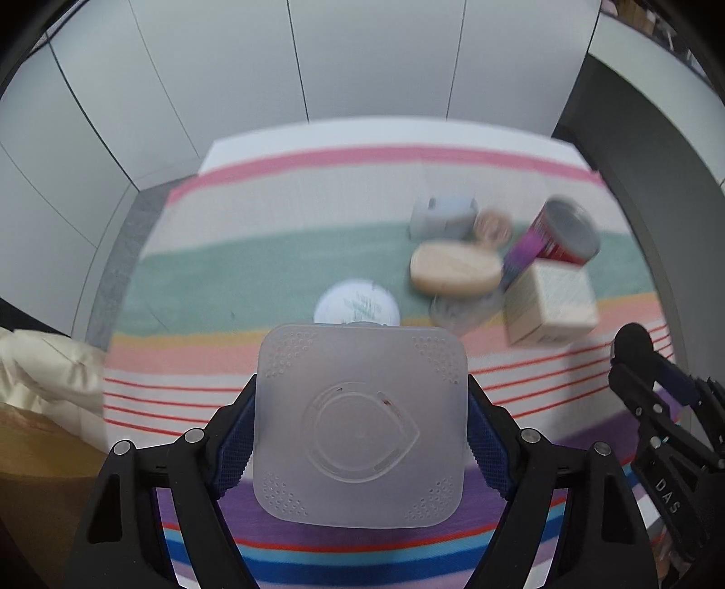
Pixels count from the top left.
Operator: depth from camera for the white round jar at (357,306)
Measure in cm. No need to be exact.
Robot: 18 centimeters
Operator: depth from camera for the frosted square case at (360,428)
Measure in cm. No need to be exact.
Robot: 9 centimeters
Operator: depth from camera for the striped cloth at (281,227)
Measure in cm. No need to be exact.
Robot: 23 centimeters
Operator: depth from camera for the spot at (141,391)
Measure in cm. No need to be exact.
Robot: 17 centimeters
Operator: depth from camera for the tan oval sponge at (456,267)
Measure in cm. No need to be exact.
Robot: 17 centimeters
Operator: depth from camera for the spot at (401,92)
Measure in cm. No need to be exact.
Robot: 68 centimeters
